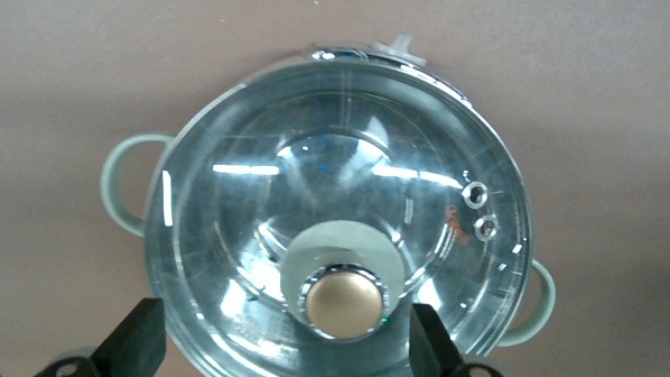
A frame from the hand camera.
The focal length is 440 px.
Do we move right or left to line up with the lid located at (x=345, y=136)? Pretty sure it's right.
Please estimate how far the lid located at (x=345, y=136) lies ahead of the gripper tips along its pointing axis. Approx. 6.8 in.
For pointing straight at the lid located at (x=345, y=136), is the needed shift up or down in the camera frame? Up, in the image.
